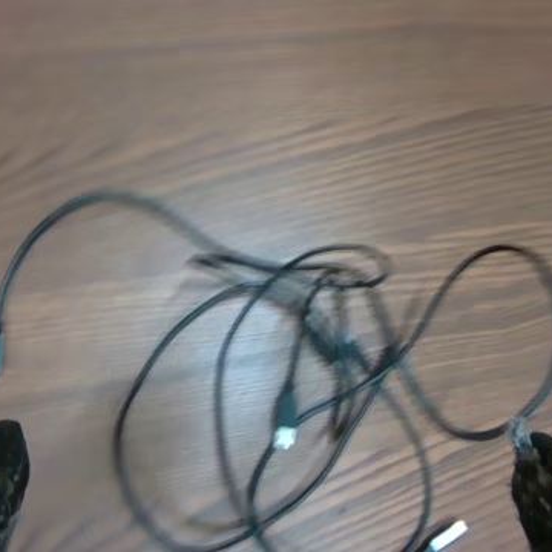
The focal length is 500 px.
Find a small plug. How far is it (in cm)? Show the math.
Pixel: (285, 407)
Edges: (285, 387), (285, 450)
Size in pixels = 450 - 387 = 63 px
Physical size ~ 4.7 cm
Distance from the camera = focal length * physical size / size in pixels = 500 * 4.7 / 63 = 37.3 cm
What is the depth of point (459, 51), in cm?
49.8
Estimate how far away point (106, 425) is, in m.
0.36
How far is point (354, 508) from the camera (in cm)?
37.7
